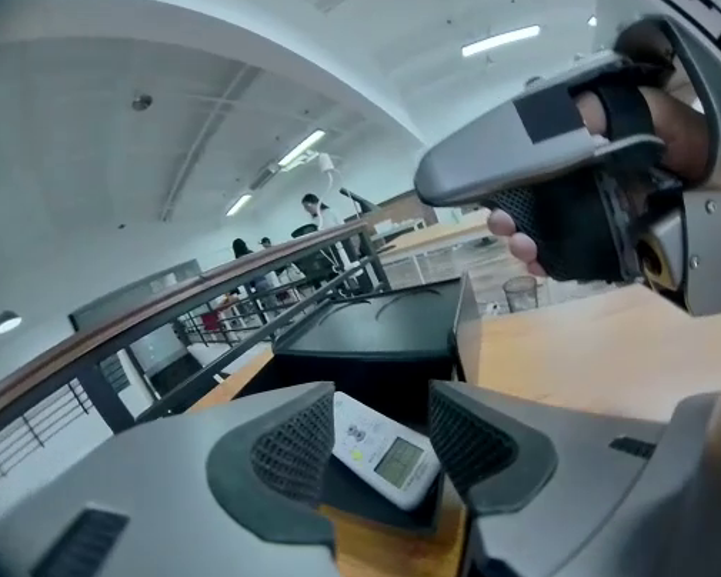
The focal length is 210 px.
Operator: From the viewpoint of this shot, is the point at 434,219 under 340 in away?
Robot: yes
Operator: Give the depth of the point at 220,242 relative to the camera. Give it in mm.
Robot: It's about 5930 mm away.
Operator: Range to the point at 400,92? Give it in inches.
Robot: Around 136.1 in.
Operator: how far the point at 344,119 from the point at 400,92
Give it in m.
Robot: approx 1.333 m
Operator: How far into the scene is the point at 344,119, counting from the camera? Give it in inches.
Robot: Maybe 157.7 in.
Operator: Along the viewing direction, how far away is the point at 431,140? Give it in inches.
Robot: Its depth is about 154.5 in.
